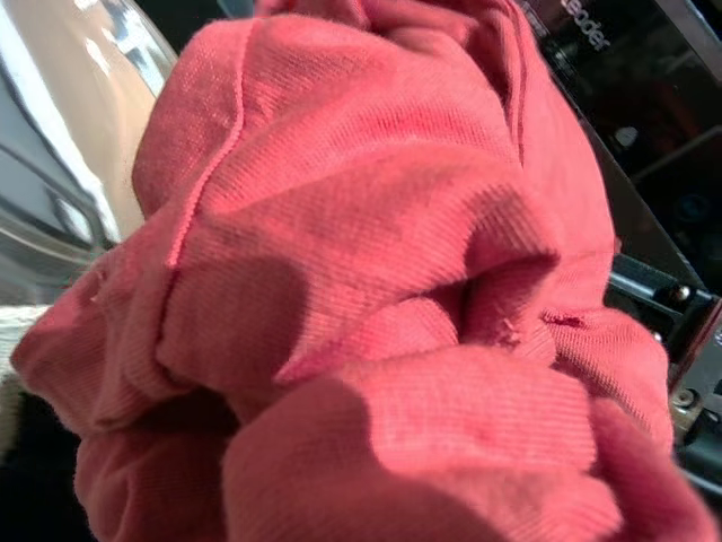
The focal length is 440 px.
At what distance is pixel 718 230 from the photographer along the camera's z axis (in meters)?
0.207

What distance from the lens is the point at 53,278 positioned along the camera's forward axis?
0.321 metres

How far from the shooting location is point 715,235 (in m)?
0.208

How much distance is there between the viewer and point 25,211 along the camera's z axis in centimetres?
29.8
